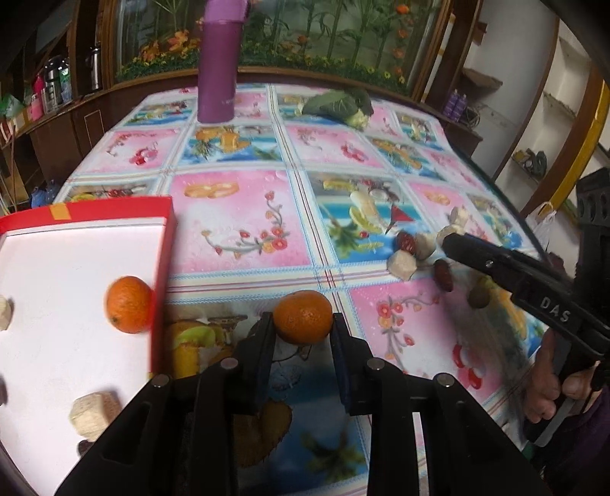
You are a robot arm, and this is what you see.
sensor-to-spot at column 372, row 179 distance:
263 millimetres
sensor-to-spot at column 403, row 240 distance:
186 millimetres
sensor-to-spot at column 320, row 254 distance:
177 millimetres
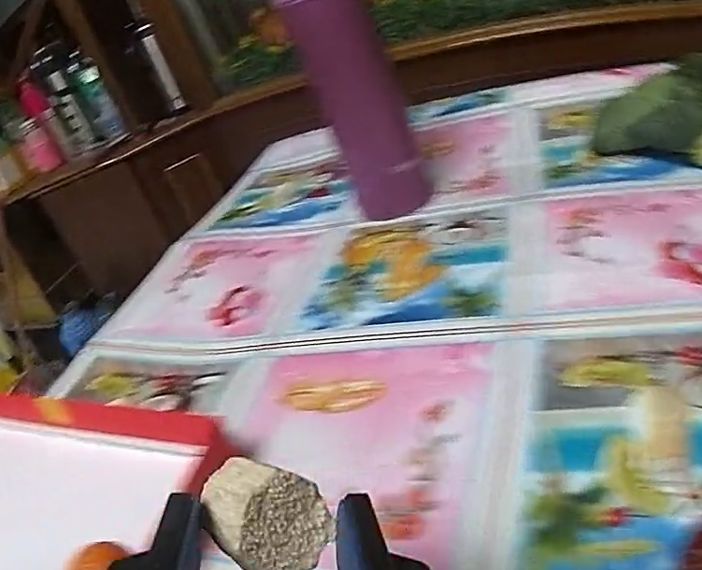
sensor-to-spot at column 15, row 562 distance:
211 millimetres
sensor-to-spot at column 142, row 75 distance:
1456 millimetres
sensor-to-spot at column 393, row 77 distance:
380 millimetres
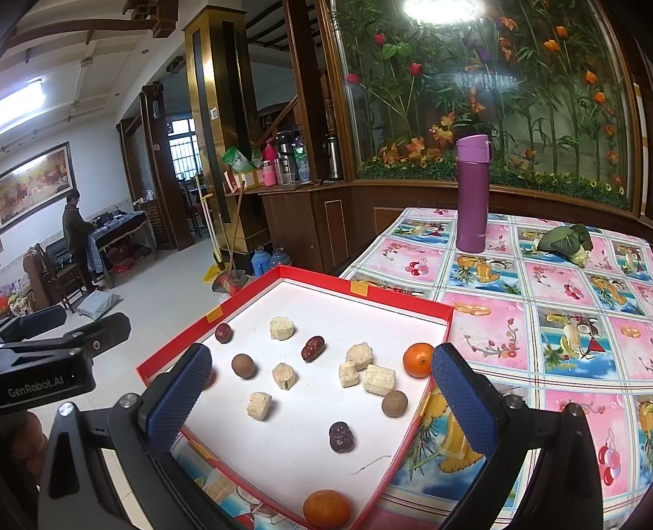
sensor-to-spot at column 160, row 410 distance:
60 millimetres
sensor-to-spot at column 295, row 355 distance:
255 millimetres
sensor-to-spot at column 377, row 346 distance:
257 millimetres
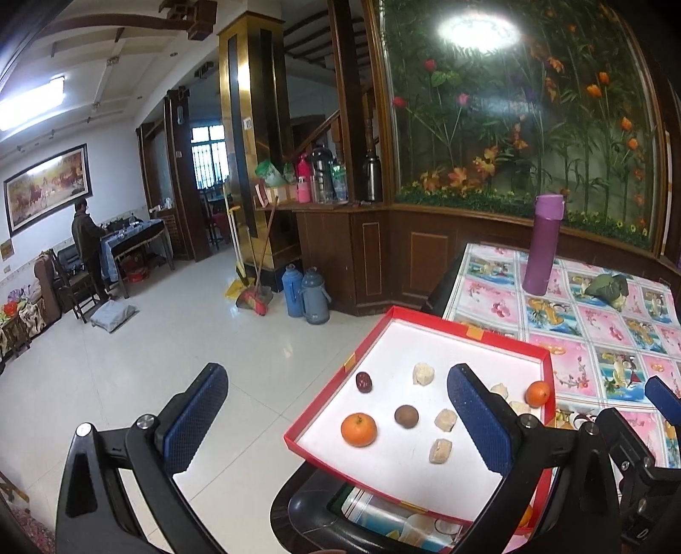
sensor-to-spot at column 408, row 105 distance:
1163 millimetres
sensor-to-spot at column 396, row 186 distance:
1414 millimetres
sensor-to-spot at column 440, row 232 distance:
1330 millimetres
